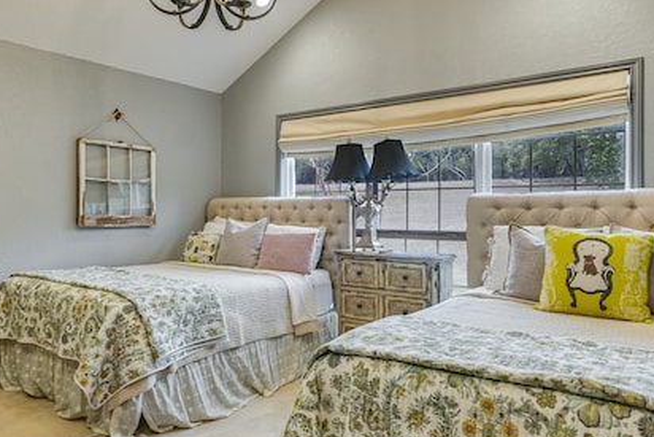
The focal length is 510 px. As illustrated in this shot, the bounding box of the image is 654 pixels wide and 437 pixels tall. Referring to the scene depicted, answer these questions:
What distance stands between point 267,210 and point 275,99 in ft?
3.31

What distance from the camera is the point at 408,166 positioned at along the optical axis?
354cm

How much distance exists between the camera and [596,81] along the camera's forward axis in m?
3.16

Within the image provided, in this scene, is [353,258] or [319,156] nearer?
[353,258]

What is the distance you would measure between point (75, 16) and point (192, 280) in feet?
6.69

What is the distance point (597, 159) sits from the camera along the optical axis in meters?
3.34

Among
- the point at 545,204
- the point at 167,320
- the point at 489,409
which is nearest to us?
the point at 489,409

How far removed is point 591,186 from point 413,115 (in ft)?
4.04

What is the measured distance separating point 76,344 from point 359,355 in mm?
1711

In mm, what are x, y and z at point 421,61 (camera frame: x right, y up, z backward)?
(673, 1140, -3782)

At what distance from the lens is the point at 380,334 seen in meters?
1.80

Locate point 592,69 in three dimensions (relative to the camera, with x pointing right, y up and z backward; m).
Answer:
(1.56, 0.88, -3.18)

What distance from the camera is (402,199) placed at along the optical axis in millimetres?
4059

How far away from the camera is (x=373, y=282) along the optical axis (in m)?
3.47

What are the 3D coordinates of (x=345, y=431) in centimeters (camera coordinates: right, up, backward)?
(5, -66, -163)

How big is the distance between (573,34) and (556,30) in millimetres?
103

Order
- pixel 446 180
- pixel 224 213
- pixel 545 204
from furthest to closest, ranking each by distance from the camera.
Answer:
pixel 224 213, pixel 446 180, pixel 545 204

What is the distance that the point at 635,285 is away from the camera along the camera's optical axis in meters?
2.29

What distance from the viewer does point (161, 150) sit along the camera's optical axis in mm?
4357

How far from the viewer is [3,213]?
3325 millimetres

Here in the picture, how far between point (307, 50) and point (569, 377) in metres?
3.60

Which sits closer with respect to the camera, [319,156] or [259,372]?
[259,372]

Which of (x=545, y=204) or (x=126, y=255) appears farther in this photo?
(x=126, y=255)
